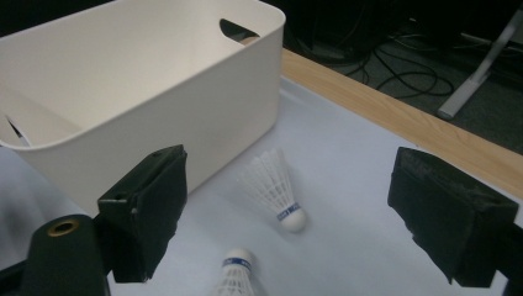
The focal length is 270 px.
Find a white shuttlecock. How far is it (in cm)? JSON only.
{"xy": [264, 178], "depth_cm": 26.2}
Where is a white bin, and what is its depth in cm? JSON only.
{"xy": [130, 82], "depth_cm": 35.7}
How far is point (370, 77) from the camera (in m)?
1.496
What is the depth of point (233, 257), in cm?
23.3
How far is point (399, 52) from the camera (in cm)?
164.2
